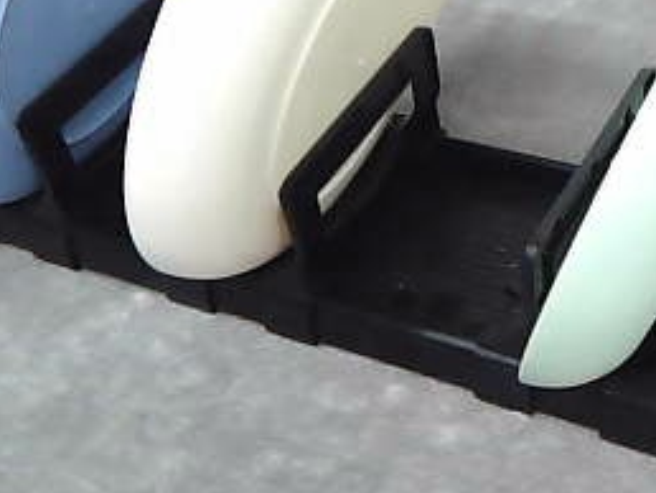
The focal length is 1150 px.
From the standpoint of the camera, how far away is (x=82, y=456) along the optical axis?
434mm

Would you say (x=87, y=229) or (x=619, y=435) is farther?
(x=87, y=229)

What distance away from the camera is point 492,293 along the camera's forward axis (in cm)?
44.2

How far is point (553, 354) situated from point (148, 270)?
22.0 cm

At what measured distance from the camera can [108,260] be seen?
49.7cm

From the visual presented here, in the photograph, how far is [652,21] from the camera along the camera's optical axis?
0.556m

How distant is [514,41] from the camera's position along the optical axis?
568mm

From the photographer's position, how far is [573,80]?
53.7cm

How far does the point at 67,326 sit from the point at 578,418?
0.218 m

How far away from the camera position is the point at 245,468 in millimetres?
414

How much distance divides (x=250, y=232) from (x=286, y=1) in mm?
88

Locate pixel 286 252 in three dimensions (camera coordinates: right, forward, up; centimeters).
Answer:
(-1.6, 44.7, -0.3)

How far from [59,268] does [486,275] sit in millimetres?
189

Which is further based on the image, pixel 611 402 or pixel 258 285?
pixel 258 285

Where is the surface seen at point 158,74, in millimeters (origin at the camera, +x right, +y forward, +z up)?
(-49, 355, 51)

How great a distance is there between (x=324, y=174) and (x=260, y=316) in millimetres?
73

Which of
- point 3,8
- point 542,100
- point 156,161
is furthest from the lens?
point 542,100

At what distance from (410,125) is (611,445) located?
0.546 feet

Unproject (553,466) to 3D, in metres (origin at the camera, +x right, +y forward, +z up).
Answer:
(0.077, 0.384, -0.075)

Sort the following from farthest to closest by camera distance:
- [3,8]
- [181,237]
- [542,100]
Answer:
[542,100] → [3,8] → [181,237]

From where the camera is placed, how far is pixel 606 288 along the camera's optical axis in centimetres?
28.7

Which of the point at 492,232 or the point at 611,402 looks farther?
the point at 492,232

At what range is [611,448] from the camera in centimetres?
38.4
